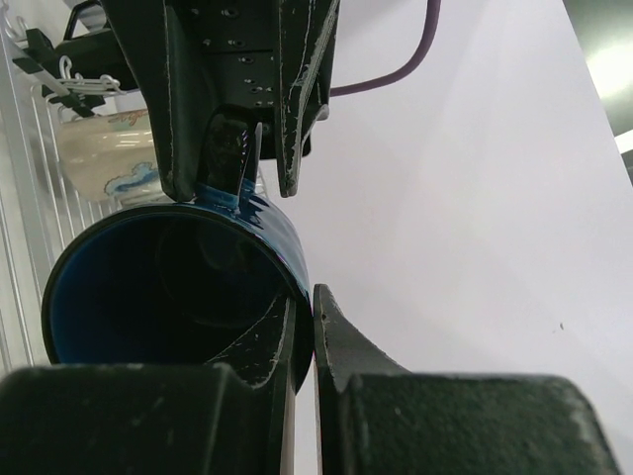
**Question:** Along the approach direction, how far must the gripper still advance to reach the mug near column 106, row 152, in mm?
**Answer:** 250

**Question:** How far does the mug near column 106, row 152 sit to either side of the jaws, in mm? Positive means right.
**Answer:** -216

